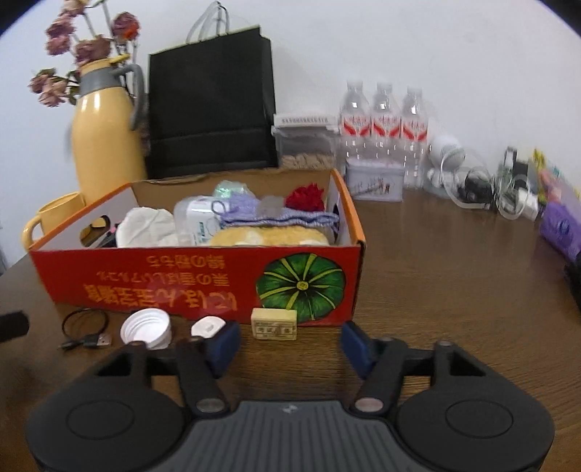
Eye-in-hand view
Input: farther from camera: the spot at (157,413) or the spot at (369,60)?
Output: the spot at (369,60)
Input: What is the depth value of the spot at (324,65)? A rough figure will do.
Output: 45 centimeters
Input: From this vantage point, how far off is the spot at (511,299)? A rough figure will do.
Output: 21 centimeters
